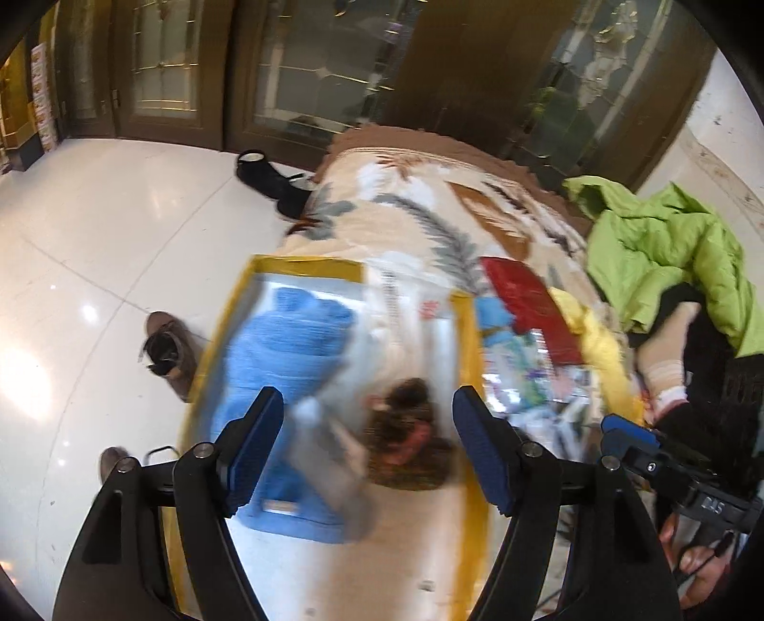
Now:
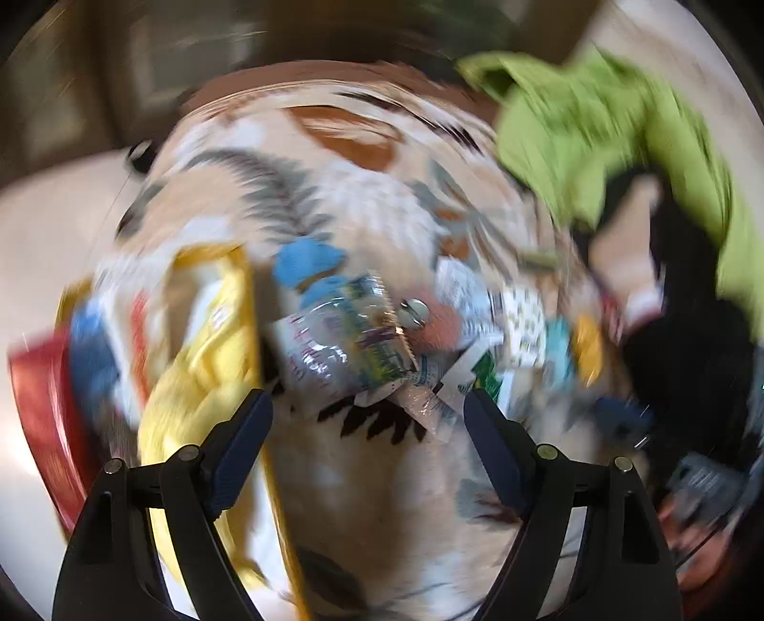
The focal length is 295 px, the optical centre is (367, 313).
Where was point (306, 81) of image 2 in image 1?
[458, 162]
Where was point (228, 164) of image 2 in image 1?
[413, 214]
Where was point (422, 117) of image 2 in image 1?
[540, 221]
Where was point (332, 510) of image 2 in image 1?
hidden
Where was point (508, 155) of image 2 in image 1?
[593, 267]
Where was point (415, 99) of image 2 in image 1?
[534, 203]
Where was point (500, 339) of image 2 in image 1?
[588, 403]
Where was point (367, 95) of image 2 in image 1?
[502, 190]
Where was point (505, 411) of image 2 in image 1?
[580, 453]
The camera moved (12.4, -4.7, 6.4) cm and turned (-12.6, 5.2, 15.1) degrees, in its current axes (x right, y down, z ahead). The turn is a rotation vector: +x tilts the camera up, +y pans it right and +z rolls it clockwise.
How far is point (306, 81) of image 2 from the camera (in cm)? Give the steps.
Same point in image 1: (458, 162)
Lens distortion: too large to triangulate
Depth: about 33.0 cm
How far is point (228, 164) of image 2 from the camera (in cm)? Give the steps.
Same point in image 1: (413, 214)
Lens distortion: too large to triangulate
Depth: about 24.7 cm
